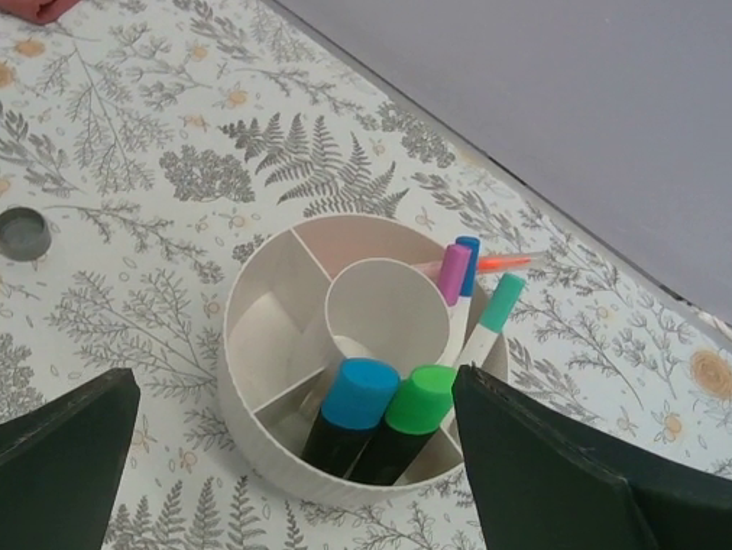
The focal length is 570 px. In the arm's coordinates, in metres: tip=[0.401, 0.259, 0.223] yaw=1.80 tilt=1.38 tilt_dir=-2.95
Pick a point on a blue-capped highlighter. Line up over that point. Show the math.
Blue-capped highlighter: at (365, 387)
Where the gripper would land: (229, 510)
Gap right in the image ~ 0.044 m
Gap up in the image ~ 0.030 m
Image right, in the arm's axes = (cos(yaw), sin(yaw)) = (cos(1.80), sin(1.80)) = (-0.227, 0.974)
Image up, in the arm's axes = (-sin(yaw), cos(yaw)) = (-0.974, -0.227)
Move = gap right * image right + gap up * image up = 0.044 * (-0.227, 0.974) + 0.030 * (-0.974, -0.227) = (-0.039, 0.036) m
Target = tip + move = (0.401, 0.259) + (-0.039, 0.036) = (0.362, 0.295) m
Length of the move = sqrt((-0.039)**2 + 0.036**2) = 0.053 m
Lined up already (within 0.02 m)? 0.053 >= 0.02, so no
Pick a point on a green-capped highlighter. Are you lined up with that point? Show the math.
Green-capped highlighter: at (420, 405)
Where the gripper would land: (229, 510)
Gap right in the image ~ 0.070 m
Gap up in the image ~ 0.026 m
Image right, in the arm's axes = (cos(yaw), sin(yaw)) = (cos(1.80), sin(1.80)) = (-0.227, 0.974)
Image up, in the arm's axes = (-sin(yaw), cos(yaw)) = (-0.974, -0.227)
Move = gap right * image right + gap up * image up = 0.070 * (-0.227, 0.974) + 0.026 * (-0.974, -0.227) = (-0.041, 0.062) m
Target = tip + move = (0.401, 0.259) + (-0.041, 0.062) = (0.360, 0.321) m
Length of the move = sqrt((-0.041)**2 + 0.062**2) = 0.074 m
Lined up (within 0.02 m)? 0.074 >= 0.02, so no
